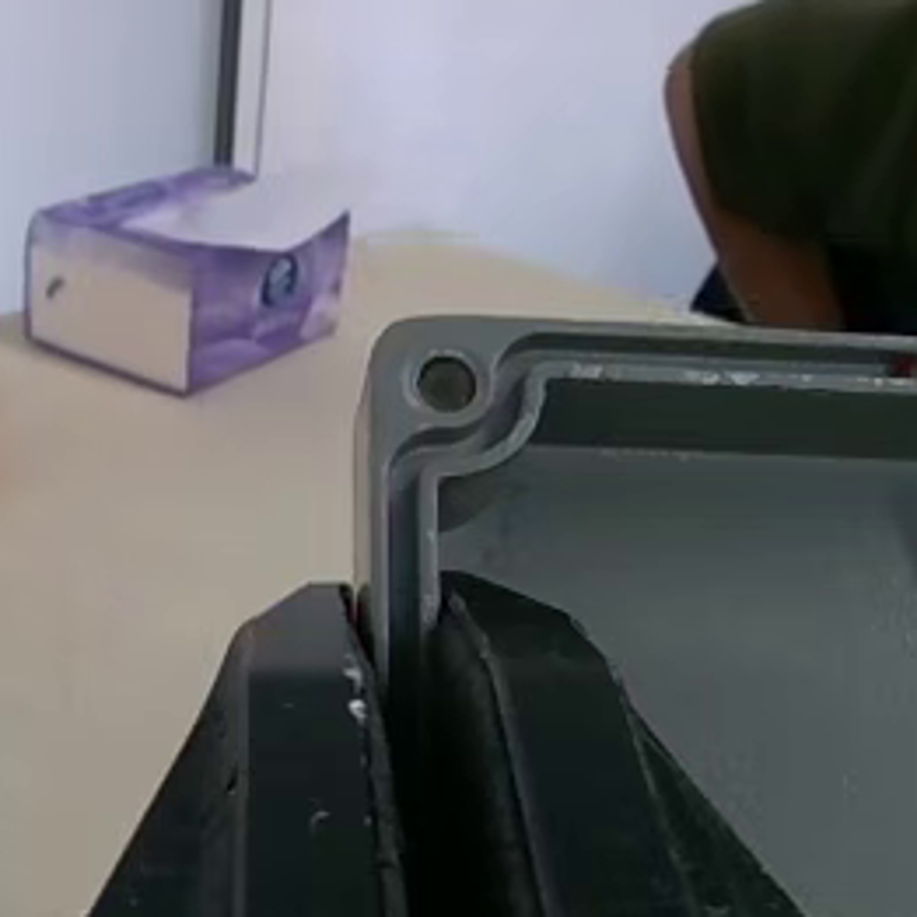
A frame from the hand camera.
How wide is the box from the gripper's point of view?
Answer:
14.7 cm
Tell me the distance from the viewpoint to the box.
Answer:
56.8 cm
